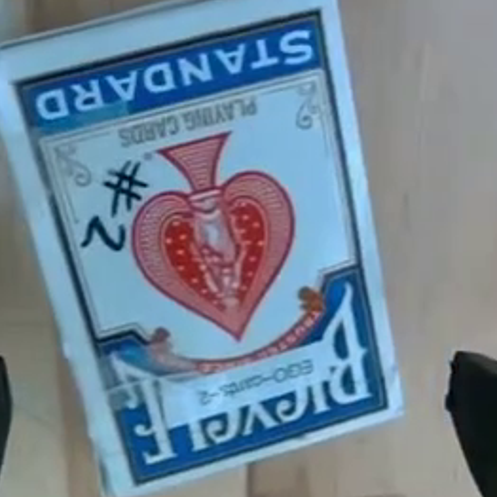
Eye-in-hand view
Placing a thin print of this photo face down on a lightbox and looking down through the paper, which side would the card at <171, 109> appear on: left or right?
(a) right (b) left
(a)
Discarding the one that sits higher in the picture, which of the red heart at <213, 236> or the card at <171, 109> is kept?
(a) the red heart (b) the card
(a)
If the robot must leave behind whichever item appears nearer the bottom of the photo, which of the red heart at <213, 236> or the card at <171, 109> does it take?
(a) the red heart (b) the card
(b)
